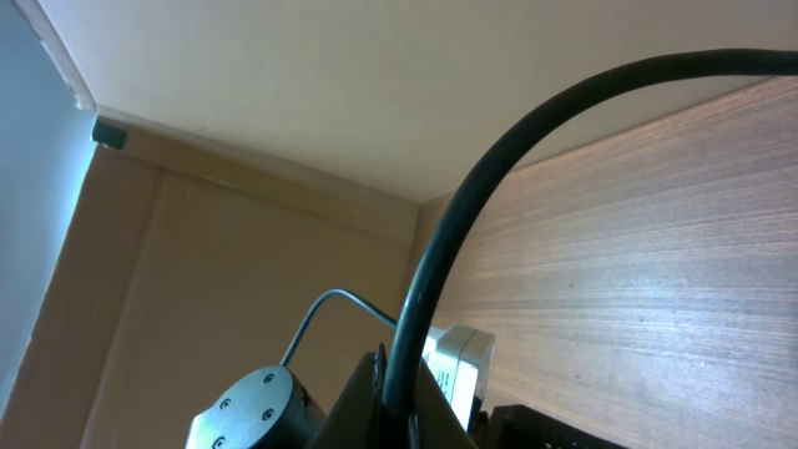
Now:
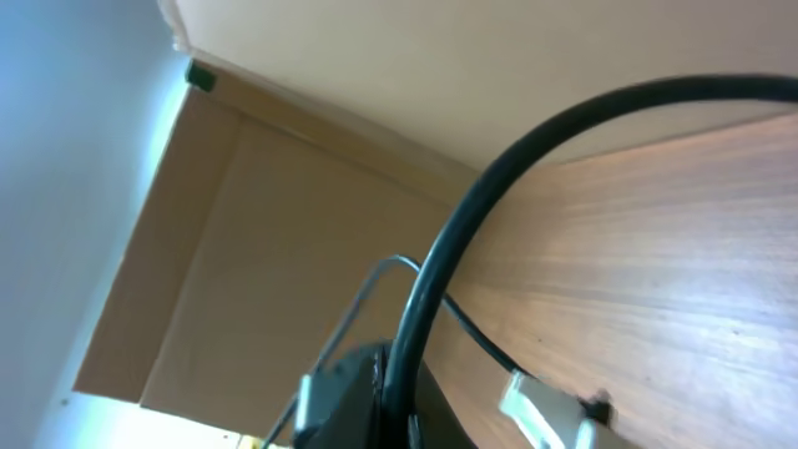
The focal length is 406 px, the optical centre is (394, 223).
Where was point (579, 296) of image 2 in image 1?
[510, 307]
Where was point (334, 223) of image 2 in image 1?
[269, 268]
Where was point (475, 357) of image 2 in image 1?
hidden
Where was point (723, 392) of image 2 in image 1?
[639, 377]
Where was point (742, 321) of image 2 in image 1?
[644, 308]
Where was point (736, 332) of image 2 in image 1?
[641, 320]
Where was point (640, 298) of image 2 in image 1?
[561, 301]
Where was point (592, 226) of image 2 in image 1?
[513, 239]
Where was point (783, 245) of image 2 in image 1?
[665, 235]
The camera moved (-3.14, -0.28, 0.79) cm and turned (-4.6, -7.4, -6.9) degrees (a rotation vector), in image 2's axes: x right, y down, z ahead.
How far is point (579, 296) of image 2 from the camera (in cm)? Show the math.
Match in image 1: (510, 307)
Lens distortion: small
With the camera's turn undone = (510, 307) rotated by (4.6, 7.4, 6.9) degrees = (557, 293)
Disparity in x = 557 - 579 = -22 px
Pixels from centre = 557 - 394 = 163 px
Depth = (focal length * move right - pixels from centre * move ahead) / disparity = (406 * (-3.14) - 163 * 0.79) / (-22) = (-1274.84 - 128.77) / (-22) = -1403.61 / (-22) = 63.8 cm
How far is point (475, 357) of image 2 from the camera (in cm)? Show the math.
Match in image 1: hidden, so can't triangulate
Depth ≈ 82.8 cm
